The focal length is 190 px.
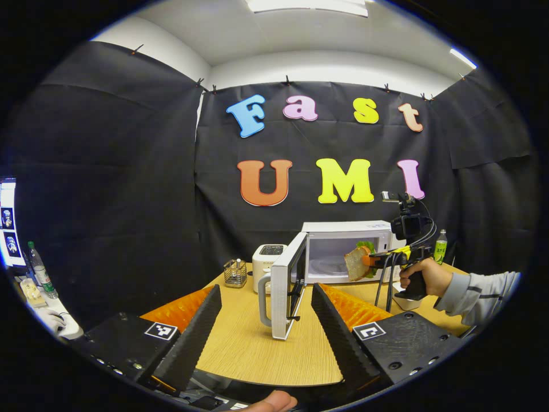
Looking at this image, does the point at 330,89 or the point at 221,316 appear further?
the point at 330,89

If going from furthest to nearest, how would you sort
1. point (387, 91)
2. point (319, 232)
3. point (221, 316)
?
point (387, 91)
point (319, 232)
point (221, 316)

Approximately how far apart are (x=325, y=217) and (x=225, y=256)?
0.62 metres

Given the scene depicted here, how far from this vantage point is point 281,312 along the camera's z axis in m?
0.31

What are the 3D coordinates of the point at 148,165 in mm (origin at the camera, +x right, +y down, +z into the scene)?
(-595, -225, 704)

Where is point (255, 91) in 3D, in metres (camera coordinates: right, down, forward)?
(-0.126, -0.893, 1.029)

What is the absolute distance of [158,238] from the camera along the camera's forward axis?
737mm

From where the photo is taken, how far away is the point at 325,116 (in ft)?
3.25

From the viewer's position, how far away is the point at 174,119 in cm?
80.9

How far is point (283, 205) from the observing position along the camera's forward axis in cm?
99.4

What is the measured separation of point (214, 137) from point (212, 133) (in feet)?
0.13

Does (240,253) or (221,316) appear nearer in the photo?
(221,316)

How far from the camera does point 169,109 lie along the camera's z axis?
0.77 m

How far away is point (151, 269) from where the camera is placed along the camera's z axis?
675 mm

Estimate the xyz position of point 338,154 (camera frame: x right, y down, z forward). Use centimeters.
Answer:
(37.2, -33.9, 98.4)

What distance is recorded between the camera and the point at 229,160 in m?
1.01

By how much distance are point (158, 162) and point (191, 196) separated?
0.938ft

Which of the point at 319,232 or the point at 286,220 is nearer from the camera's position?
the point at 319,232

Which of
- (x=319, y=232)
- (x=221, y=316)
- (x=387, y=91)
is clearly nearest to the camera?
(x=221, y=316)

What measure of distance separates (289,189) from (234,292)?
25.84 inches

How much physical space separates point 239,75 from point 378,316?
63.30 inches

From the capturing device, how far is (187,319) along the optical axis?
0.08 metres

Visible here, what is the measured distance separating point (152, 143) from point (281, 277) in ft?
2.92
